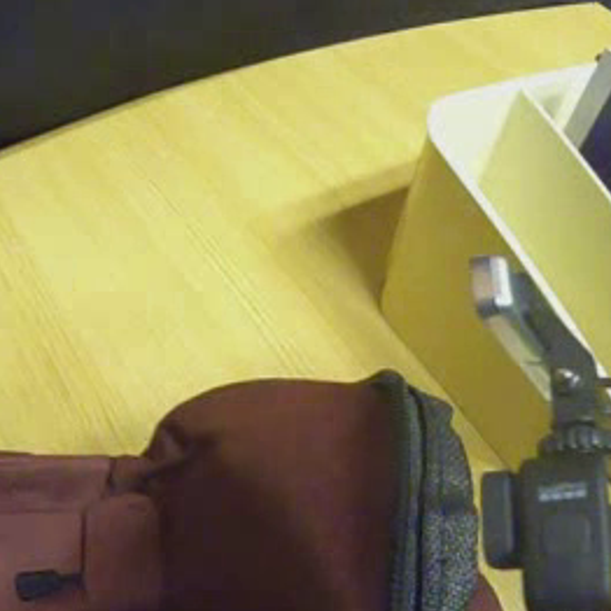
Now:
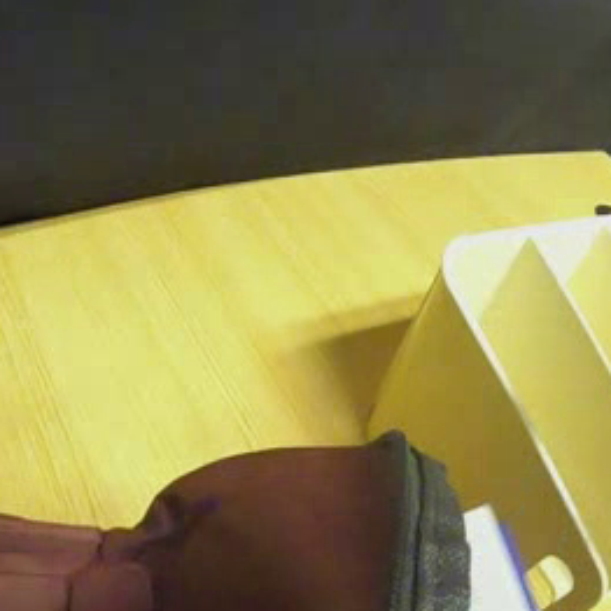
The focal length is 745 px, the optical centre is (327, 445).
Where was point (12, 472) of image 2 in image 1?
[27, 400]
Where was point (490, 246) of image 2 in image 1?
[481, 104]
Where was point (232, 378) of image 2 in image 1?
[235, 269]
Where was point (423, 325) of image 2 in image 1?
[420, 193]
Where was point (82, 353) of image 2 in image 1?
[79, 269]
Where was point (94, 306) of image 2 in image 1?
[84, 220]
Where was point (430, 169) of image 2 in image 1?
[414, 34]
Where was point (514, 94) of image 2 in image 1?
out of view
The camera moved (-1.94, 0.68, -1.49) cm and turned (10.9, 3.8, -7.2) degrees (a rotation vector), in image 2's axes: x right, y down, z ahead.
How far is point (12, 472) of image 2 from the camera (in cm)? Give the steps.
In image 1: (27, 400)
Lens distortion: too large to triangulate
Estimated depth ≈ 48.1 cm
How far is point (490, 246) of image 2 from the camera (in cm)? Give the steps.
In image 1: (481, 104)
Lens distortion: too large to triangulate
Estimated depth ≈ 46.0 cm
